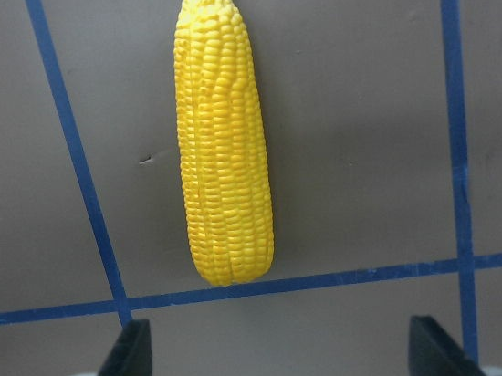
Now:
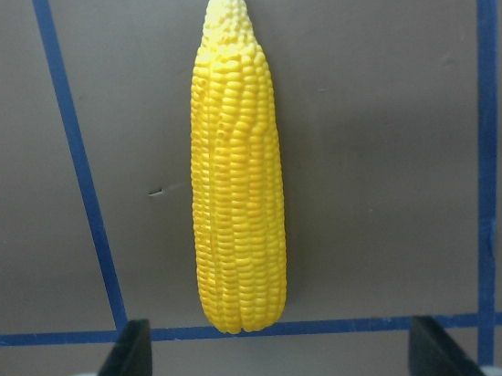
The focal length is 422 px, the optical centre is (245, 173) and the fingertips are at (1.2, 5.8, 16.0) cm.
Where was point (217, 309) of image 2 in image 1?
[208, 262]
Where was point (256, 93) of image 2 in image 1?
[234, 50]
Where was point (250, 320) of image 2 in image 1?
[240, 270]
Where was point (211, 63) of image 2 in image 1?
[191, 24]
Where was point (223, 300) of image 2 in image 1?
[213, 252]
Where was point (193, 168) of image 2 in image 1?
[179, 128]
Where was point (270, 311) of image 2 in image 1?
[259, 261]
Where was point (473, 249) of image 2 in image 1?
[448, 196]
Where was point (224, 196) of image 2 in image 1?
[209, 150]
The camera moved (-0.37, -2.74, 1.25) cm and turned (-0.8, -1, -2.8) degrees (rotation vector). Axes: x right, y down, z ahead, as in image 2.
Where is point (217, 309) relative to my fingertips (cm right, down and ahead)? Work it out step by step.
In image 1: (208, 262)
Lens distortion: small
With the camera's turn undone = (208, 262) rotated by (0.8, 1, 2.8) degrees = (211, 254)
Disparity in y = 254 - 309 = -55 px
Pixels from centre = 254 - 173 = 81 px
Depth = (focal length * move down - pixels from centre * move ahead) / disparity = (422 * (-2.74) - 81 * 1.25) / (-55) = (-1156.28 - 101.25) / (-55) = -1257.53 / (-55) = 22.9 cm
Right of the camera = (x - centre x) * depth / focal length = (217 - 245) * 22.9 / 422 = -1.5 cm
Down from the camera = (y - centre y) * depth / focal length = (309 - 173) * 22.9 / 422 = 7.4 cm
From the fingertips = (right, down, depth) - fingertips = (-1.5, 7.4, 22.9) - (1.2, 5.8, 16.0) = (-2.7, 1.6, 6.9) cm
If I closed now, would that point be between the fingertips? no
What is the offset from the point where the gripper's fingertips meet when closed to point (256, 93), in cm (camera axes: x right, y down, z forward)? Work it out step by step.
In image 1: (234, 50)
Lens distortion: small
With the camera's turn undone = (234, 50) rotated by (0.8, 1, 2.8) degrees = (248, 43)
Disparity in y = 43 - 93 = -50 px
Pixels from centre = 43 - 173 = -130 px
Depth = (focal length * move down - pixels from centre * move ahead) / disparity = (422 * (-2.74) - (-130) * 1.25) / (-50) = (-1156.28 - (-162.5)) / (-50) = -993.78 / (-50) = 19.9 cm
Right of the camera = (x - centre x) * depth / focal length = (256 - 245) * 19.9 / 422 = 0.5 cm
Down from the camera = (y - centre y) * depth / focal length = (93 - 173) * 19.9 / 422 = -3.8 cm
From the fingertips = (right, down, depth) - fingertips = (0.5, -3.8, 19.9) - (1.2, 5.8, 16.0) = (-0.7, -9.6, 3.9) cm
If I closed now, would that point be between the fingertips? no
